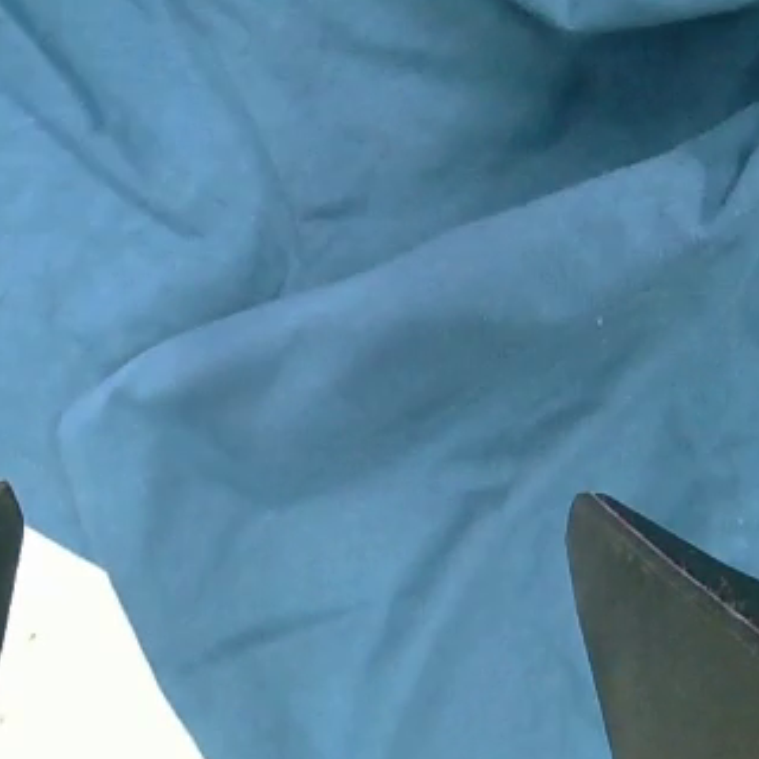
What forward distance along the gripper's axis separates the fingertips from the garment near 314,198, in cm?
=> 13.2
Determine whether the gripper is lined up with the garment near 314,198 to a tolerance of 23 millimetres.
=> no
